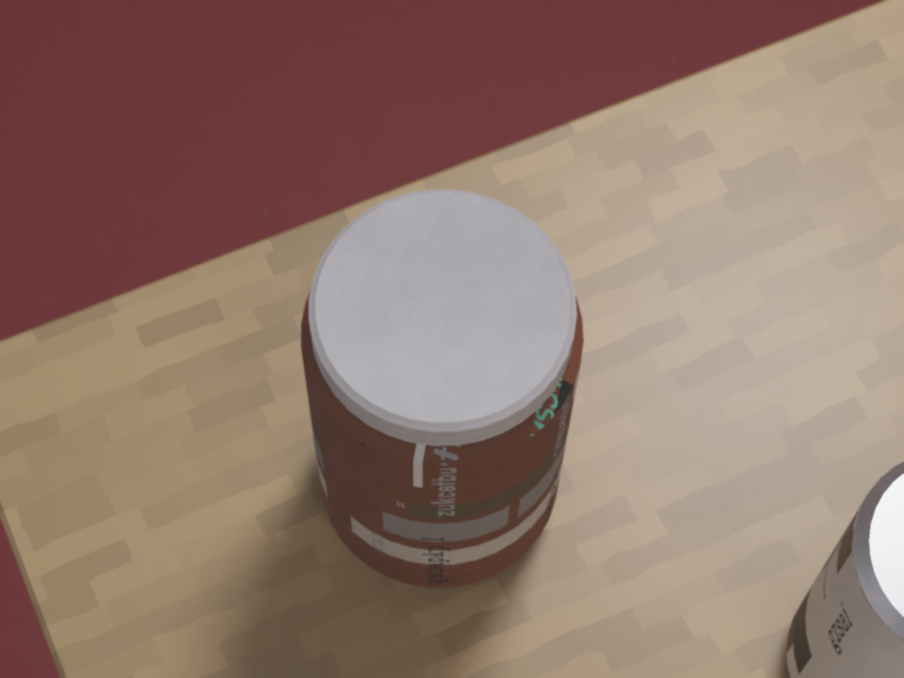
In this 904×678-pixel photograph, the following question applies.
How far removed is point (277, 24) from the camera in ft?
5.780

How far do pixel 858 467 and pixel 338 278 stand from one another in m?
0.233

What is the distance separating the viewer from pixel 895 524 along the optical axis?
1.852 feet

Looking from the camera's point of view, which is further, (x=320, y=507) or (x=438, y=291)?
(x=320, y=507)

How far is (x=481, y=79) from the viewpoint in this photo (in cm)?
174.0

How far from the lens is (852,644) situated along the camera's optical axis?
58.8 centimetres

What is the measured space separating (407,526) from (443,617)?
0.227 feet

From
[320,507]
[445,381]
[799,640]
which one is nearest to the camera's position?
[445,381]

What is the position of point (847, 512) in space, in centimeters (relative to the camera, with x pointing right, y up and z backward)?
(14.1, -6.2, -69.5)

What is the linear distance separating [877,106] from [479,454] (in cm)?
28.4

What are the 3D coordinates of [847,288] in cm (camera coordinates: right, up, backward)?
(14.9, 1.9, -73.2)

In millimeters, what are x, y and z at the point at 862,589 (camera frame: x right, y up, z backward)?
(118, -72, -561)

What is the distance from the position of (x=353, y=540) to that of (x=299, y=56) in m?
1.136

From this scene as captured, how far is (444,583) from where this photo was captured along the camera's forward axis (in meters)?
0.671

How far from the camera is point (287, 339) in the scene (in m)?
0.720

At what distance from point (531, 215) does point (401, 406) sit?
0.680 ft

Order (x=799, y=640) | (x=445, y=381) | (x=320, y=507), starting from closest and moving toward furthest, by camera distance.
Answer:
(x=445, y=381), (x=799, y=640), (x=320, y=507)

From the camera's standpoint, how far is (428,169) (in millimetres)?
1701

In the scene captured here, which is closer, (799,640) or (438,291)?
(438,291)

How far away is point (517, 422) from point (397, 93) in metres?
1.197

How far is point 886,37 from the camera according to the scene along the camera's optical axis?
0.779 metres

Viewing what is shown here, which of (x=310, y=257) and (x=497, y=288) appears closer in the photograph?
(x=497, y=288)

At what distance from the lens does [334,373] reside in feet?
1.826
